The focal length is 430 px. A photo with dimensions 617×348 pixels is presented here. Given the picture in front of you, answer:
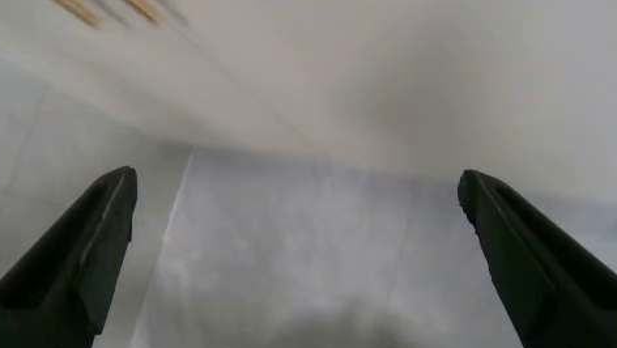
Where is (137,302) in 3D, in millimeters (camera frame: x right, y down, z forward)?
(-400, 302, 963)

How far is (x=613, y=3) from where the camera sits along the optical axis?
0.27 meters

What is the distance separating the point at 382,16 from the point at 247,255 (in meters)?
0.68

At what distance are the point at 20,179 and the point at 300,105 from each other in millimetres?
524

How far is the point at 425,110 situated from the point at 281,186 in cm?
50.8

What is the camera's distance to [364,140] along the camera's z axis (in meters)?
0.61

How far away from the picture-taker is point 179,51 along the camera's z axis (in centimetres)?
47.6

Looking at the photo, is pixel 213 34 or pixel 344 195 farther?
pixel 344 195

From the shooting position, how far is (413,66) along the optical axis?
1.269ft

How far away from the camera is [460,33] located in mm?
327

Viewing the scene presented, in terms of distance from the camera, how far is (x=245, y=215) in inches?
37.29

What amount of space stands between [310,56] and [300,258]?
1.715ft

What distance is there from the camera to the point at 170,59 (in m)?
0.50

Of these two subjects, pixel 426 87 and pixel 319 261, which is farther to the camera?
pixel 319 261

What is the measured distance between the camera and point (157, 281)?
3.243 ft

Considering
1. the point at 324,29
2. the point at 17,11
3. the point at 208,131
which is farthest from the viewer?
the point at 208,131

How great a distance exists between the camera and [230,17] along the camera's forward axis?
1.254ft

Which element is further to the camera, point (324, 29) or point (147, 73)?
point (147, 73)

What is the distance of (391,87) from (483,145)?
0.15 meters

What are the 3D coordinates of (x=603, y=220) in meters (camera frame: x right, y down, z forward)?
(0.437, 0.070, 0.674)

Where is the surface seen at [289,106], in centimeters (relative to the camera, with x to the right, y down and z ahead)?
(-2.5, -8.7, 55.7)

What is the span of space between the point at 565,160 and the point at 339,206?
43.1 centimetres

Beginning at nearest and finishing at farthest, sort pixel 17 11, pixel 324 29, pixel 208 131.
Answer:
pixel 324 29
pixel 17 11
pixel 208 131
